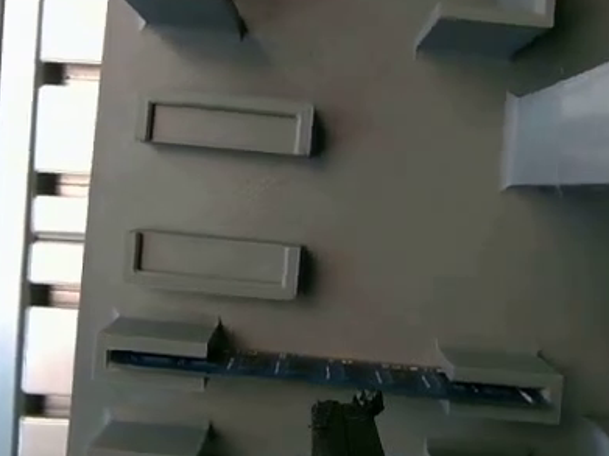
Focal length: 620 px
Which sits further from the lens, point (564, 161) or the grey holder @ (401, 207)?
the grey holder @ (401, 207)
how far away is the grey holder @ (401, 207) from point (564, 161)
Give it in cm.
~6.2 centimetres
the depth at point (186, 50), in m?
~0.210 metres
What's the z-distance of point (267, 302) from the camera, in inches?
~8.5 inches
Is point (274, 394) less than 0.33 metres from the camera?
yep
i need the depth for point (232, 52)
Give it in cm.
~20.9 centimetres
